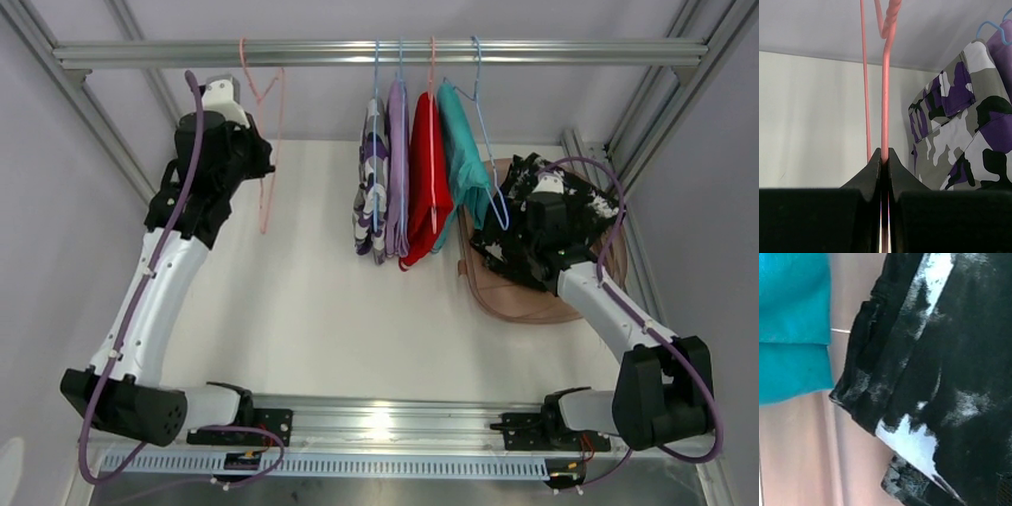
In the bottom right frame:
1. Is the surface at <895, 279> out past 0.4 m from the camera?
No.
